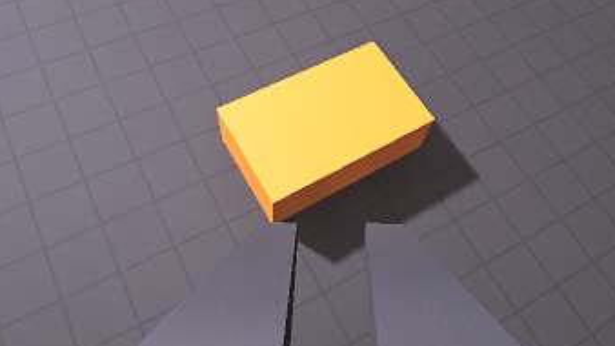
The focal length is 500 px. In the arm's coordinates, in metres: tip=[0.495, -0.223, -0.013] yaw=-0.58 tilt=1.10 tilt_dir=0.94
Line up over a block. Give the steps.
Block: at (322, 130)
Going straight down, the gripper lands at: (316, 275)
Offset right in the image: about -0.001 m
Offset up in the image: about 0.036 m
Image right, in the arm's axes = (cos(yaw), sin(yaw)) = (cos(-0.58), sin(-0.58)) = (0.836, -0.548)
Image up, in the arm's axes = (-sin(yaw), cos(yaw)) = (0.548, 0.836)
Move = offset right * image right + offset up * image up = -0.001 * (0.836, -0.548) + 0.036 * (0.548, 0.836) = (0.019, 0.031) m
Target = tip + move = (0.495, -0.223) + (0.019, 0.031) = (0.514, -0.192) m
Distance to move = sqrt(0.019^2 + 0.031^2) = 0.036 m
Lined up before the move (within 0.02 m)? 0.036 >= 0.02, so no
